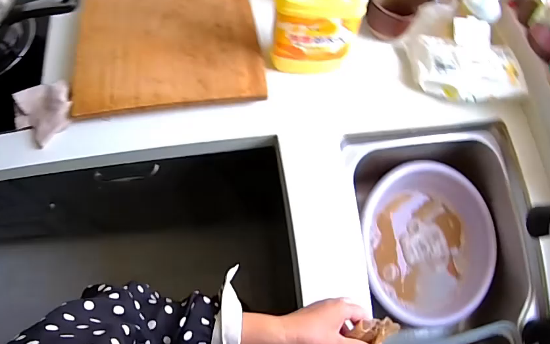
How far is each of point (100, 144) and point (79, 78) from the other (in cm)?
13.8

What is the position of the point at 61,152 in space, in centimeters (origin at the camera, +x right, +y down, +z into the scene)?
(-37.6, -3.8, 64.6)

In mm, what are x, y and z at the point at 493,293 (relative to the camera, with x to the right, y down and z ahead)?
(497, 244, 765)

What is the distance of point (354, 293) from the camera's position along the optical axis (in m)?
0.644

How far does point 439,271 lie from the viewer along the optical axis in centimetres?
81.9

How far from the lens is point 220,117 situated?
0.674 meters

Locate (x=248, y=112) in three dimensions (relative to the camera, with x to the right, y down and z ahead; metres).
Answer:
(-0.044, -0.101, 0.687)

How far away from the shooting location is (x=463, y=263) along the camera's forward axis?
2.679 feet

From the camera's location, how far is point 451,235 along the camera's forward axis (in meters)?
0.841

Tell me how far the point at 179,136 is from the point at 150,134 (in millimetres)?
49

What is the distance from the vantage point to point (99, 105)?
25.44 inches

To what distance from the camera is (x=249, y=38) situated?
2.366 ft

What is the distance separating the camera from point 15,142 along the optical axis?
64.2cm

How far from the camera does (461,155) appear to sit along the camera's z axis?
0.814 metres
